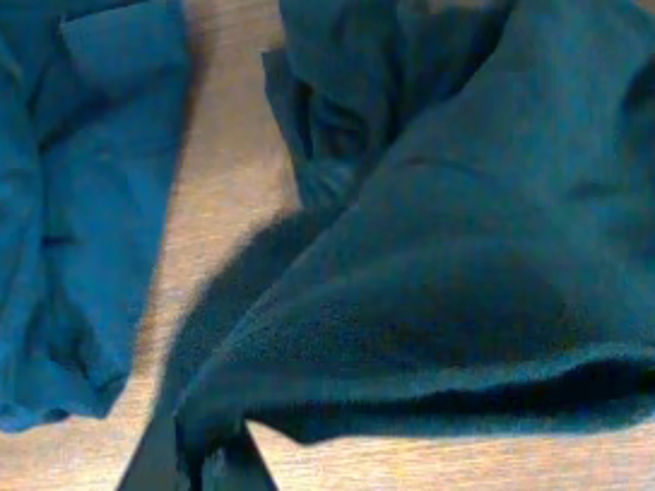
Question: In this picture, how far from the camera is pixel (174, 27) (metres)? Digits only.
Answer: 0.414

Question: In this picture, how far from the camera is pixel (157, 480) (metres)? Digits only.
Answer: 0.076

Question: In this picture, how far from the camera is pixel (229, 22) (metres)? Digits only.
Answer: 0.434

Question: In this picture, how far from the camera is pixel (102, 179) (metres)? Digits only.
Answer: 0.416

